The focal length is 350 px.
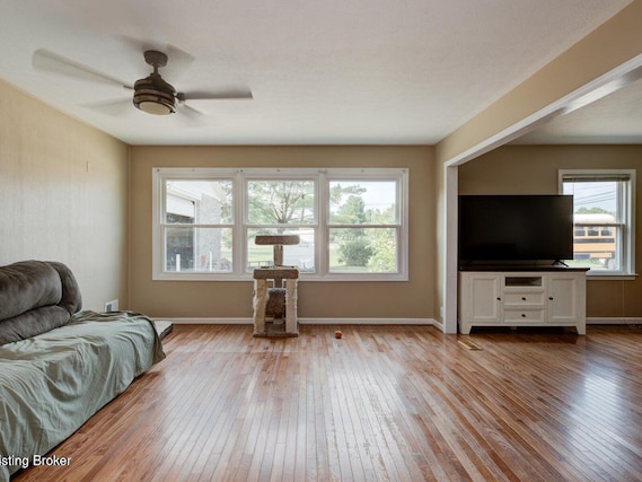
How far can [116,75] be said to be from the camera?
2.78 metres

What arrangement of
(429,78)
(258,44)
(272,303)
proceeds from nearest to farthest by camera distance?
(258,44)
(429,78)
(272,303)

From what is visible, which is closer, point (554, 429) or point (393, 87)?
point (554, 429)

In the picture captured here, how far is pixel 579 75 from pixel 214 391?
3460 millimetres

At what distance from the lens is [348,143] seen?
496cm

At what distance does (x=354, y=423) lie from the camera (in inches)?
91.9

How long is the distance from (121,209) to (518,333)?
5591mm

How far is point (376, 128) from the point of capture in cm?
424

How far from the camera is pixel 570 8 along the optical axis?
82.2 inches

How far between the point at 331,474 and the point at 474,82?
3.10 metres

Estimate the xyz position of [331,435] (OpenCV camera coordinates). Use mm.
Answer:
(59, 1205, 2192)

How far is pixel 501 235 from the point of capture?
488cm

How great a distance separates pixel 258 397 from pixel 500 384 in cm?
202

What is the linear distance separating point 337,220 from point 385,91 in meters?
2.21

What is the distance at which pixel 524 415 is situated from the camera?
98.1 inches

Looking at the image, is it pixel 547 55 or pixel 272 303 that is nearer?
pixel 547 55

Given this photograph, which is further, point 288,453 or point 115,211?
point 115,211

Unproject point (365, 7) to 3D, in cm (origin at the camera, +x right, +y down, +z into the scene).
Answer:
(25, -134, 203)

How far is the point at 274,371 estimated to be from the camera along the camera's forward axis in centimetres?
321

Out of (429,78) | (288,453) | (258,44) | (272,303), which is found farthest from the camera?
(272,303)

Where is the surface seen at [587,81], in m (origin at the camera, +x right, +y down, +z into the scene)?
(1.70, -1.02, 2.32)

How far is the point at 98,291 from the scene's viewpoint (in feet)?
14.0

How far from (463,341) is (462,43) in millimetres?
3259
